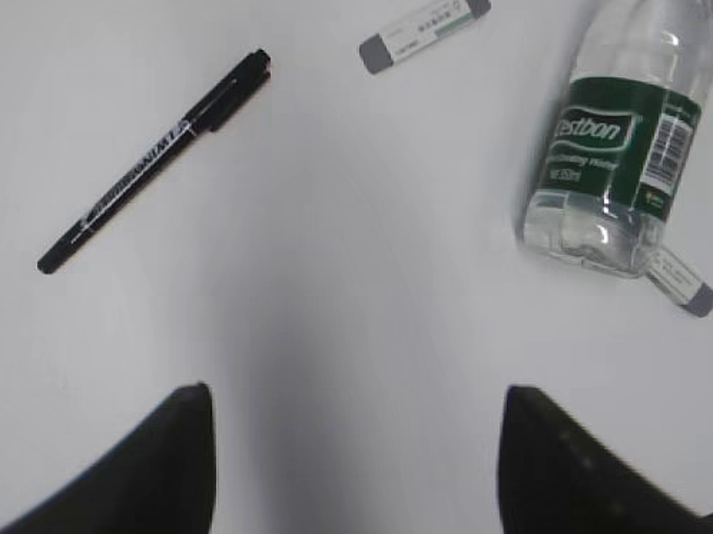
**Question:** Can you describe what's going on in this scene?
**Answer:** A robot gripper's two dark fingers reach in from the bottom of the view over a plain, pale surface. A black pen lies on the left, and a clear bottle with a green label lies on the right. Two small grey and white items are also on the surface, one near the top and one partly behind the bottle.

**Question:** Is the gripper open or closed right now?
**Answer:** The gripper is open, with a wide gap between its two fingers.

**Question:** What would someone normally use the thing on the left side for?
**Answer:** It is a pen, normally used for writing or marking things.

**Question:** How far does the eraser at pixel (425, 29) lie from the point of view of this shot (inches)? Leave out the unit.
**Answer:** 13.1

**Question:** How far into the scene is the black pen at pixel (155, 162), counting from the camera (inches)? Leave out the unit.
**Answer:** 12.5

